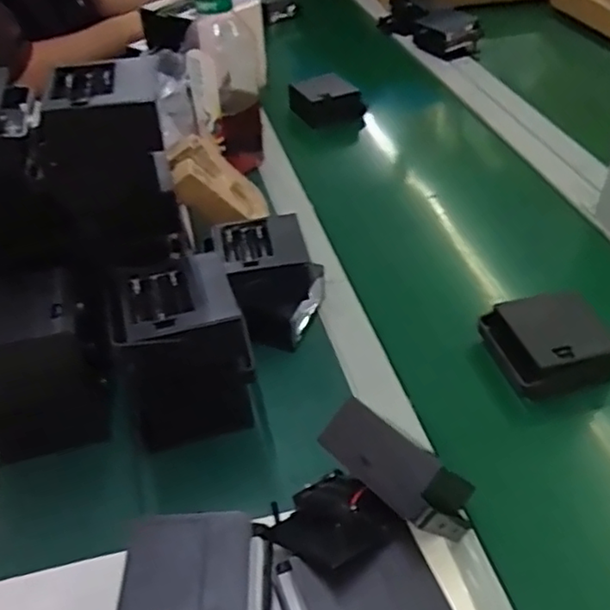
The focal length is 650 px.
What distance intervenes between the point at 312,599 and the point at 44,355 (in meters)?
0.251

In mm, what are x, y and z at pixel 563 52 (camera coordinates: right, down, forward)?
(600, -584, 1502)

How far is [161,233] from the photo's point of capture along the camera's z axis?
531mm

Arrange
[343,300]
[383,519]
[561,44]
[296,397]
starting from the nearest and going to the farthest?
[383,519] < [296,397] < [343,300] < [561,44]

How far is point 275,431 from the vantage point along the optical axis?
56.8 cm

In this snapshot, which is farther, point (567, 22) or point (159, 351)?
point (567, 22)

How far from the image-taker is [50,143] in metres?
0.460

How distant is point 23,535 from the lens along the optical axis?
0.479m

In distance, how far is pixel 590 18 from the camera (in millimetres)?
1288

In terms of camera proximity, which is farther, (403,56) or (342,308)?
(403,56)

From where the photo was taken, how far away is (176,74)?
31.90 inches

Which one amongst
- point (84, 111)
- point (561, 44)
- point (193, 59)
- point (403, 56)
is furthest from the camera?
point (561, 44)

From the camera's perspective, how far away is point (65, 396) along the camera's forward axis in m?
0.510

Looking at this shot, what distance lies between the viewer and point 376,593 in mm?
390

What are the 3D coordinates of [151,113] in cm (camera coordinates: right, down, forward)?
(-11.0, -13.7, 46.2)

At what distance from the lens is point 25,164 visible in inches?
18.55

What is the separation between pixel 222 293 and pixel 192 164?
9.10 inches

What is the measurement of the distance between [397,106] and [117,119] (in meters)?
1.061

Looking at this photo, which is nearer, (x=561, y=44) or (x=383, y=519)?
(x=383, y=519)

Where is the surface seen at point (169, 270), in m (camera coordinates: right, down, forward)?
(-0.107, -0.028, 0.513)

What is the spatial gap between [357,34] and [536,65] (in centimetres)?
53.0

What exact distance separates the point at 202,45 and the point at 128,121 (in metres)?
0.369

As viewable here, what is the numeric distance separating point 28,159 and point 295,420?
1.001ft
